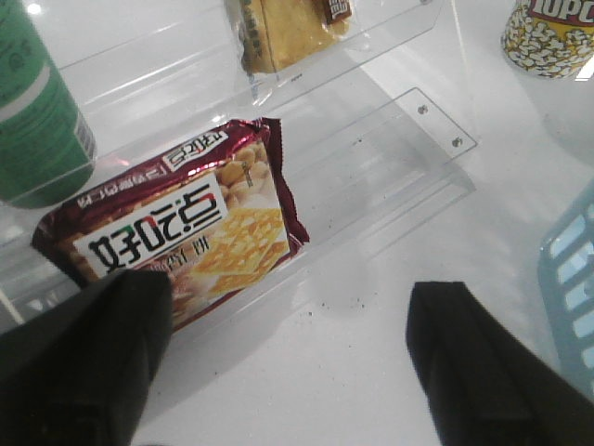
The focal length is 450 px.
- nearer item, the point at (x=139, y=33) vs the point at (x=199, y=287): the point at (x=199, y=287)
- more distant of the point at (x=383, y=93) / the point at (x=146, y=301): the point at (x=383, y=93)
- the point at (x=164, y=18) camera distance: 49.5 centimetres
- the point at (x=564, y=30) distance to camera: 41.9 centimetres
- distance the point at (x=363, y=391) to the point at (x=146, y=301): 25.7 centimetres
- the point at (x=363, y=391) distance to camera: 31.6 centimetres
